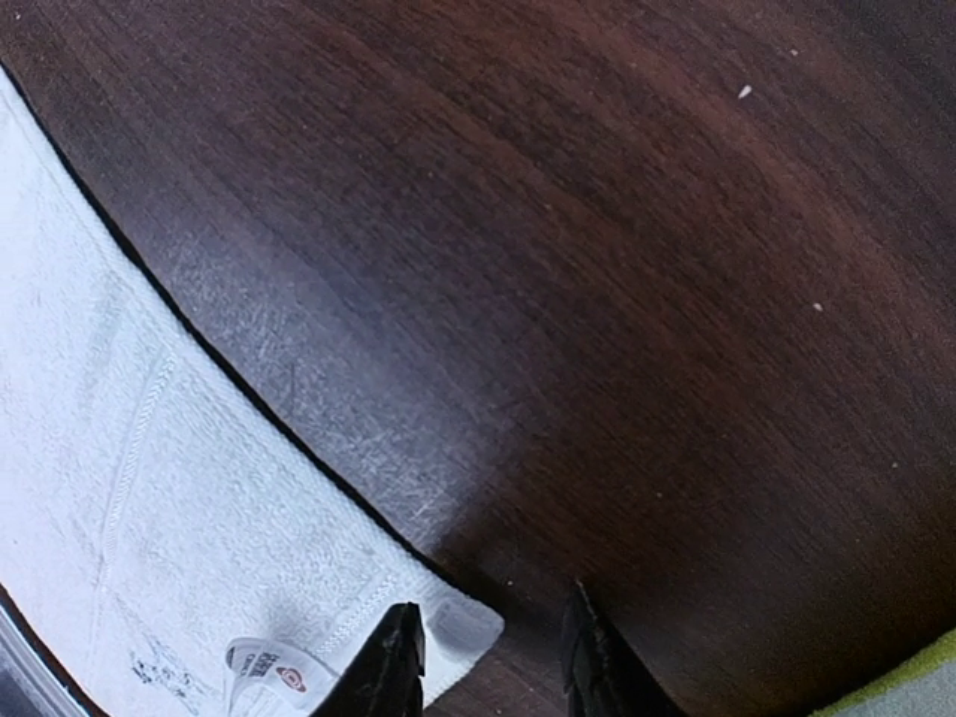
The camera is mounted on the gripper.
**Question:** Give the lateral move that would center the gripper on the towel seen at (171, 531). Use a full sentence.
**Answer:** The side-to-side move that centers the gripper on the towel seen at (171, 531) is 9.0 cm to the left.

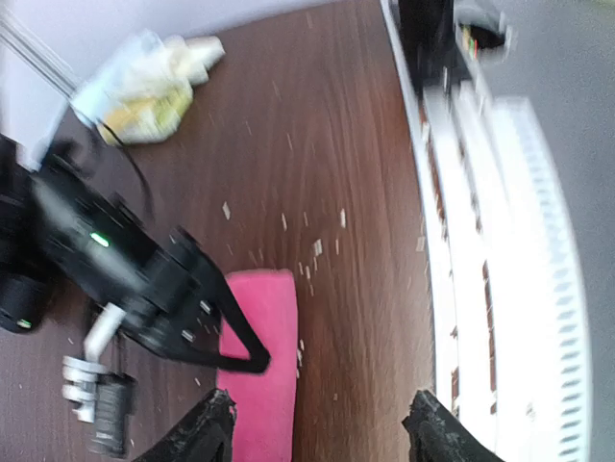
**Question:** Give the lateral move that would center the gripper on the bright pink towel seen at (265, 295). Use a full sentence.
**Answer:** The side-to-side move that centers the gripper on the bright pink towel seen at (265, 295) is 4.1 cm to the left.

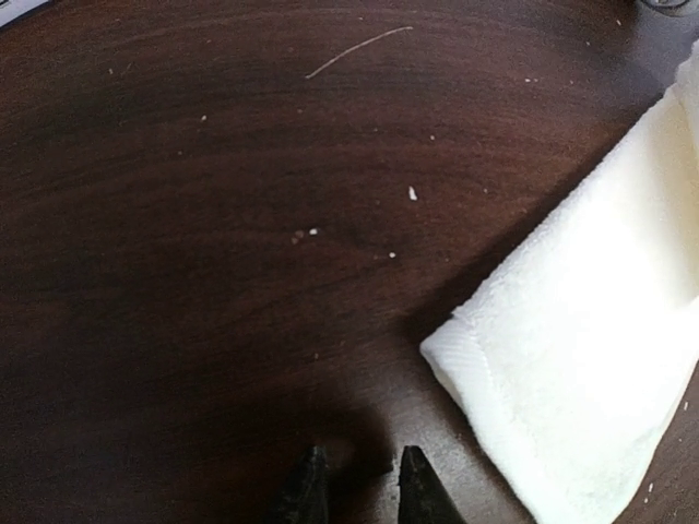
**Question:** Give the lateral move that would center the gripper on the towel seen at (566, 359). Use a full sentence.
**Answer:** The side-to-side move that centers the gripper on the towel seen at (566, 359) is 7.2 cm to the right.

